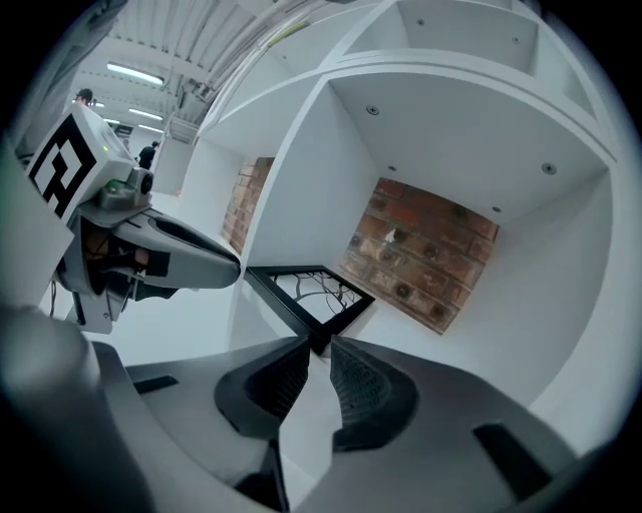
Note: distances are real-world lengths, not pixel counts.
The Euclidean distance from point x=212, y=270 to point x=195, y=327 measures 37.3 centimetres.
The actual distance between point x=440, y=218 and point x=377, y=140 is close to 24.1 centimetres.
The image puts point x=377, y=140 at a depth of 16.9 centimetres.
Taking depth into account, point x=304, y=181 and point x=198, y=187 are 70.4 centimetres apart.
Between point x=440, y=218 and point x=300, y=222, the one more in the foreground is point x=300, y=222.
